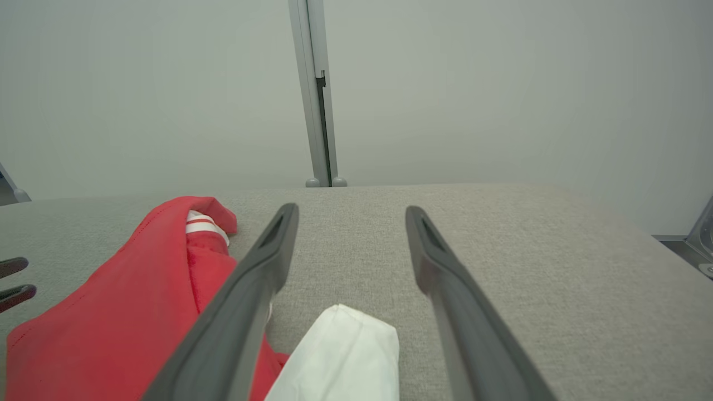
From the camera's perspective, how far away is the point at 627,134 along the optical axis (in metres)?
0.590

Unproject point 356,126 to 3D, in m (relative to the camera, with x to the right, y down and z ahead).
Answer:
(0.002, -0.167, 0.636)

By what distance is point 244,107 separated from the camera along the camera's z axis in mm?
628

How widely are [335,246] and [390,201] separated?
118mm

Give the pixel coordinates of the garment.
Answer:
(345, 356)

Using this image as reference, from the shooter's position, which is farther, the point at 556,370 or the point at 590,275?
the point at 590,275

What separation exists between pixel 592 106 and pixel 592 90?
0.113ft

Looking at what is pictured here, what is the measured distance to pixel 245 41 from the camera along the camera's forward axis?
22.03 inches

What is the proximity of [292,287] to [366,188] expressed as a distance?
8.17 inches

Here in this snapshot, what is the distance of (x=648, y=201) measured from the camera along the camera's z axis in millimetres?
666

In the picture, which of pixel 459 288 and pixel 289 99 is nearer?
pixel 459 288

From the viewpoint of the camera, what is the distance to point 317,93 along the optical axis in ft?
2.017

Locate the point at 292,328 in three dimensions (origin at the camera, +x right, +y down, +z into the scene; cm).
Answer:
(-4.6, 9.5, 19.9)

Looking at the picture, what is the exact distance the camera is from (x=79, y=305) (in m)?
0.221

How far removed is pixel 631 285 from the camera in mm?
218

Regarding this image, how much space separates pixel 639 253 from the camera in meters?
0.253

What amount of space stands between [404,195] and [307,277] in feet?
0.624

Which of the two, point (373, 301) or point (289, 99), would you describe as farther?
point (289, 99)
